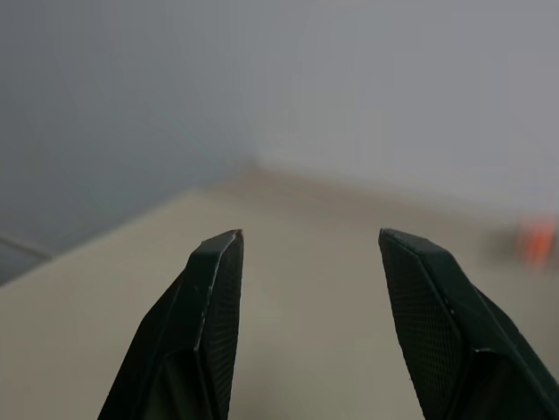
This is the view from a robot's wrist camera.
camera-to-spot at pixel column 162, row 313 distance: 0.065 metres
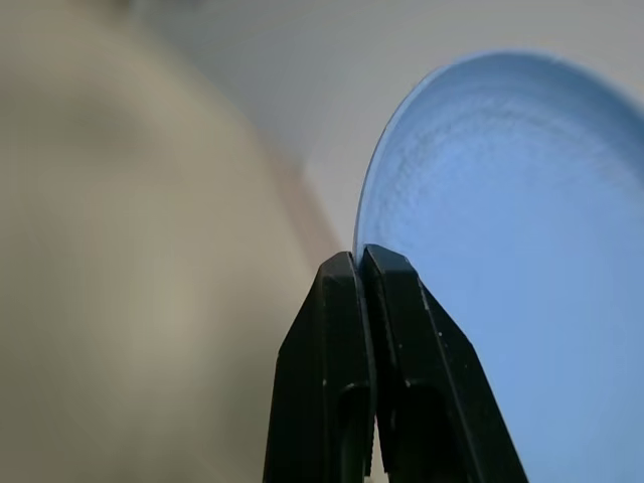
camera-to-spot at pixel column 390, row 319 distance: 0.068 metres
